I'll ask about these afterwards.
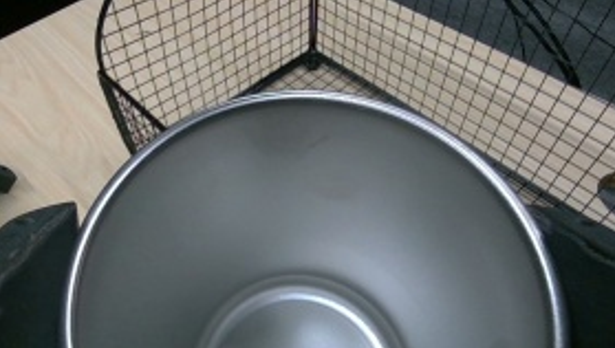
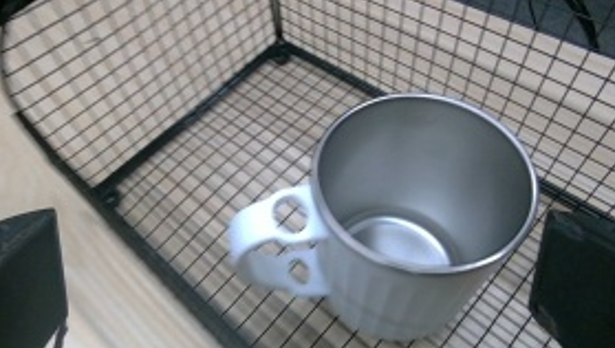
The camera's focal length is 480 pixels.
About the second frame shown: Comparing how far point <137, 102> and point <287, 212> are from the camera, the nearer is point <287, 212>.
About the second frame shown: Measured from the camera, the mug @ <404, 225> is 29.1 centimeters away.
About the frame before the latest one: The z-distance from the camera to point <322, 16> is 51.0 centimeters.
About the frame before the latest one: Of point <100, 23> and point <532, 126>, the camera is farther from point <532, 126>.
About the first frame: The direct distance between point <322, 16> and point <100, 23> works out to 27.9 centimeters.
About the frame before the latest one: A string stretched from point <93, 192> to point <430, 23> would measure 36.5 centimeters.
